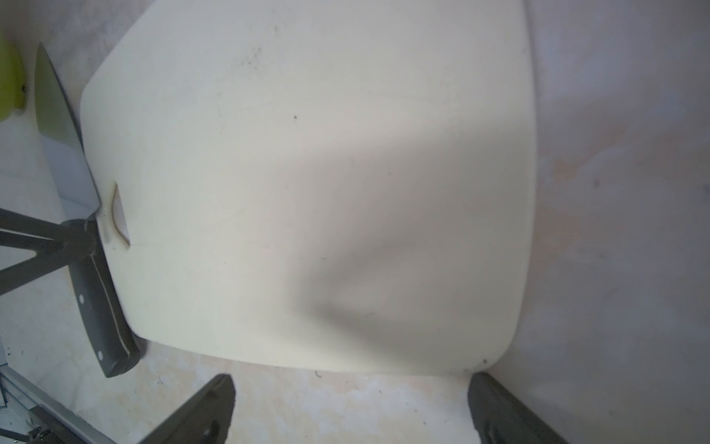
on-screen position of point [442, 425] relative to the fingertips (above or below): below
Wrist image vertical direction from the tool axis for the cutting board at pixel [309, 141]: up
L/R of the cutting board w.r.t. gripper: left
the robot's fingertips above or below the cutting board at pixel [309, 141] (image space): below
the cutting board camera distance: 4 in
